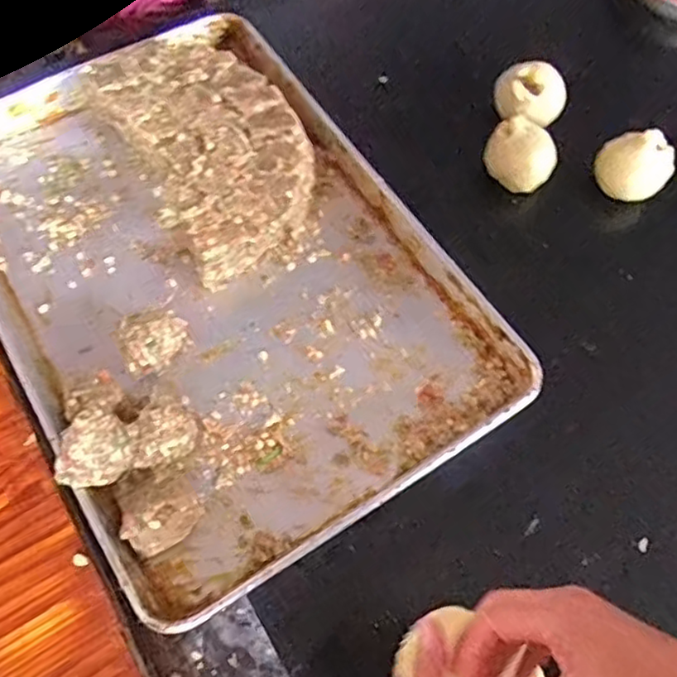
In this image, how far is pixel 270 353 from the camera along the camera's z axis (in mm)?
645

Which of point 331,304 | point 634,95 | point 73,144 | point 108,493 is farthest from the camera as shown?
point 634,95

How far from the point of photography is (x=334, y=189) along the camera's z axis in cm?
72.8

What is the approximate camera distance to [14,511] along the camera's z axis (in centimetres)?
53.3

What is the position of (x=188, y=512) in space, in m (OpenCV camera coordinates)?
(-0.124, 0.144, 0.532)

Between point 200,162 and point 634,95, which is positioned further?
point 634,95

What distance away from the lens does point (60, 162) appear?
0.739m

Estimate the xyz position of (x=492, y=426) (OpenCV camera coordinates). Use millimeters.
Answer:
(136, 78, 569)

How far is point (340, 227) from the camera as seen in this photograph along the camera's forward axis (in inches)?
27.92

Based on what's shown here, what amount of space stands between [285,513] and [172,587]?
0.111 meters

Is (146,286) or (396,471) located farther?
(146,286)

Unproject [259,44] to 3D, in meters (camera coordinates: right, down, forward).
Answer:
(-0.095, -0.354, 0.772)

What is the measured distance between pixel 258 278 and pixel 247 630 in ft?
1.122

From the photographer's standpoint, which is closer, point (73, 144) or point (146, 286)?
point (146, 286)

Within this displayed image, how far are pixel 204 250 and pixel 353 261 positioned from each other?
160 mm

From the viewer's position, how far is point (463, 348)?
25.33 inches

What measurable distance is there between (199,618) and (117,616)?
68 mm

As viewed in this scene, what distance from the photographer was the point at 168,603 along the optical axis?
0.535m

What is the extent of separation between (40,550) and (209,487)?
0.144 m

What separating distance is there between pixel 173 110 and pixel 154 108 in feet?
0.070

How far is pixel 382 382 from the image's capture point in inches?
24.85

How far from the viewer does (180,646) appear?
0.538 m

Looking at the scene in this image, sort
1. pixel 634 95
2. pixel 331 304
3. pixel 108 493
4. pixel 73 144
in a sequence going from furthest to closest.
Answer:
1. pixel 634 95
2. pixel 73 144
3. pixel 331 304
4. pixel 108 493
